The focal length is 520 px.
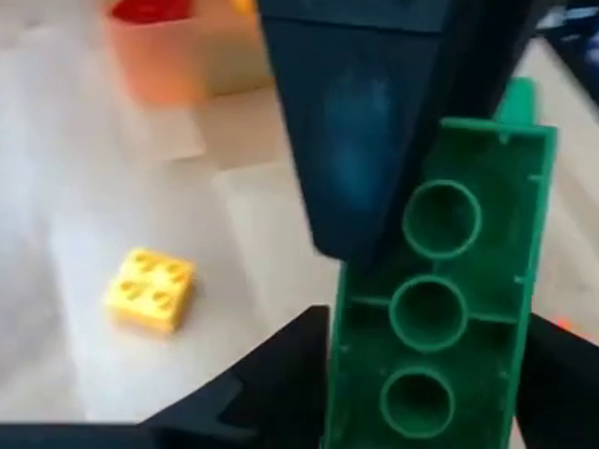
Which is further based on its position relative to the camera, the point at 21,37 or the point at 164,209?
the point at 21,37

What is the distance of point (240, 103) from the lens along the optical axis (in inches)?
14.38

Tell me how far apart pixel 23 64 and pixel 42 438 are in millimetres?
373

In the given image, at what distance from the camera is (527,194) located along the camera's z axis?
0.082 meters

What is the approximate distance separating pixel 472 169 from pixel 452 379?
3.7cm

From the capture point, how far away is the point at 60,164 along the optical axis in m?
0.319

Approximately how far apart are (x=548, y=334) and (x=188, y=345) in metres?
0.214

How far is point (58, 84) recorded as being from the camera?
0.351m

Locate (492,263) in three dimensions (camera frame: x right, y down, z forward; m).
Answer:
(0.033, 0.007, 0.085)

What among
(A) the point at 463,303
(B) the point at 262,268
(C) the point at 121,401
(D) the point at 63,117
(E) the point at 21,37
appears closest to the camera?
(A) the point at 463,303

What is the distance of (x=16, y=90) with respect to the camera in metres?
0.343

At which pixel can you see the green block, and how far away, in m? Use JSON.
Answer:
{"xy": [440, 302], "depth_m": 0.088}

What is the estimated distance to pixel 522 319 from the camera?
0.082m

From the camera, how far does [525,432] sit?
0.288 ft

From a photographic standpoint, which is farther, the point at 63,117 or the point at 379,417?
the point at 63,117

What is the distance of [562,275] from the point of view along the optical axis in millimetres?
326

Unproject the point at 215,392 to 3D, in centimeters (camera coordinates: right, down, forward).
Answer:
(-1.1, 2.2, 6.9)

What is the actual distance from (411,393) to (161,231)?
0.234 meters
